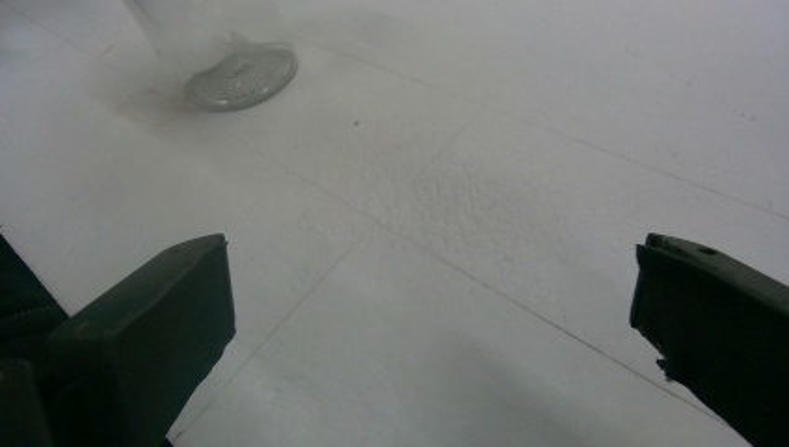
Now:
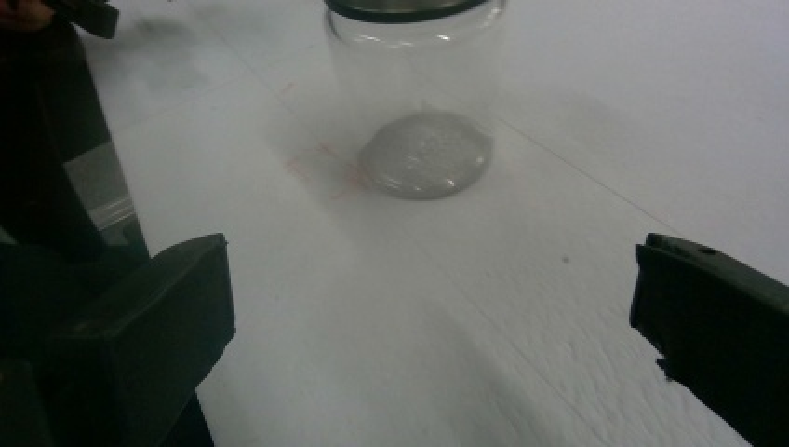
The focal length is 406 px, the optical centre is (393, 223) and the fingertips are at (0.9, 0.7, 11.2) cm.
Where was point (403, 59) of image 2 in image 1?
out of view
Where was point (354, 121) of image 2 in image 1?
[174, 63]
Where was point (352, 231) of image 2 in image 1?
[182, 145]
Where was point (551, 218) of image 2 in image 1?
[345, 98]
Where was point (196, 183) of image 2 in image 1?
[22, 144]
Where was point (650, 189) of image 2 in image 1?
[419, 64]
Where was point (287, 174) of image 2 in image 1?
[116, 117]
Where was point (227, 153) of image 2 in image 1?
[53, 113]
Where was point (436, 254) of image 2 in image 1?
[255, 144]
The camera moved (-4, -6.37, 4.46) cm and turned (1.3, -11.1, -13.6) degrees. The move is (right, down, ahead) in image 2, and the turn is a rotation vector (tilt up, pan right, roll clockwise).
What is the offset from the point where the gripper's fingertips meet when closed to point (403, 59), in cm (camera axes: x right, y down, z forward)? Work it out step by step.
In image 1: out of view, so can't triangulate
Estimated depth ≈ 19.3 cm
Right of the camera = (x − centre x) × depth / focal length = (403 − 393) × 19.3 / 406 = 0.5 cm
Down from the camera = (y − centre y) × depth / focal length = (59 − 223) × 19.3 / 406 = -7.8 cm
Offset = (right, down, depth) − fingertips = (0.5, -7.8, 19.3) − (0.9, 0.7, 11.2) = (-0.4, -8.5, 8.1) cm
Would the fingertips close on that exact spot? no
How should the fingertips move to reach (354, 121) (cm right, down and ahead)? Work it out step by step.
In image 1: (174, 63)
Lens distortion: small
With the camera's turn undone = (174, 63) rotated by (-1.3, 11.1, 13.6) degrees = (306, 50)
Disparity in y = 50 − 121 = -71 px
Pixels from centre = 50 − 223 = -173 px
Depth = (focal length × move down − pixels from centre × move ahead) / disparity = (406 × (-6.37) − (-173) × 4.46) / (-71) = (-2586.22 − (-771.58)) / (-71) = -1814.64 / (-71) = 25.6 cm
Right of the camera = (x − centre x) × depth / focal length = (354 − 393) × 25.6 / 406 = -2.5 cm
Down from the camera = (y − centre y) × depth / focal length = (121 − 223) × 25.6 / 406 = -6.4 cm
Offset = (right, down, depth) − fingertips = (-2.5, -6.4, 25.6) − (0.9, 0.7, 11.2) = (-3.4, -7.1, 14.4) cm
Would the fingertips close on that exact spot? no
